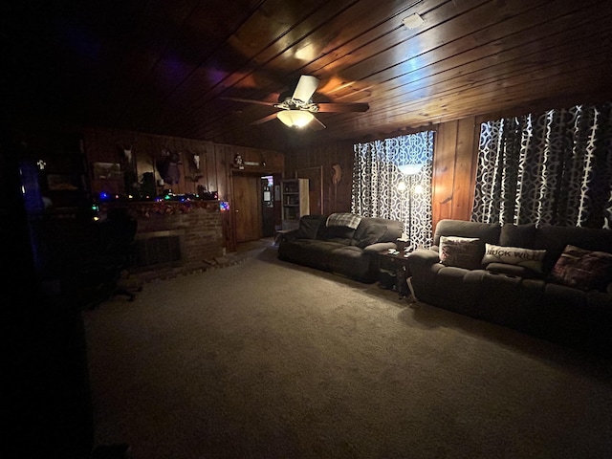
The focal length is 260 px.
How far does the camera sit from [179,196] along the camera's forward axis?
14.5 ft

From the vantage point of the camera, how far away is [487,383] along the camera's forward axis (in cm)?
174

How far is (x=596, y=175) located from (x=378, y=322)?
2.76 m

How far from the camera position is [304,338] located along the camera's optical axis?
229cm

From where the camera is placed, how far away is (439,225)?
3559 mm

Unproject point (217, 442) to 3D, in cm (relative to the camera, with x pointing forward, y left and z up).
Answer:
(136, 46, -112)

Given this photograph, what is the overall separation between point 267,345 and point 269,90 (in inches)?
92.3

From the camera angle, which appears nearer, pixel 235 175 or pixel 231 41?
pixel 231 41

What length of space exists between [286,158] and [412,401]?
557 cm

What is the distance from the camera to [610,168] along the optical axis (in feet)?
8.59

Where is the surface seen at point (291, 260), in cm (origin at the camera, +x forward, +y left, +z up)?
(482, 28, -58)

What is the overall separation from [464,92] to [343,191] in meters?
2.79

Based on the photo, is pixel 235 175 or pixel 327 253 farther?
pixel 235 175

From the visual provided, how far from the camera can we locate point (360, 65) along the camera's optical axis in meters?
2.06

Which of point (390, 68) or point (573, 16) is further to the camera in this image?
point (390, 68)

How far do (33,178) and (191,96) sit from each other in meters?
1.67

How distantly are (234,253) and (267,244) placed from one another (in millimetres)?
1052

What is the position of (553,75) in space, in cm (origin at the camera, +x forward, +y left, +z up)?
(229, -219, 137)

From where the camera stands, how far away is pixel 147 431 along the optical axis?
1425 mm

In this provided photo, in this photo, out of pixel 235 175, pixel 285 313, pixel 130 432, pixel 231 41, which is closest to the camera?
pixel 130 432

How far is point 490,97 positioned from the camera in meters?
2.81

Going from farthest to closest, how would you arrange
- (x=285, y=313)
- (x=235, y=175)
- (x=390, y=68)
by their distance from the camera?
(x=235, y=175), (x=285, y=313), (x=390, y=68)

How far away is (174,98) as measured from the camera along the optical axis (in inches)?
110
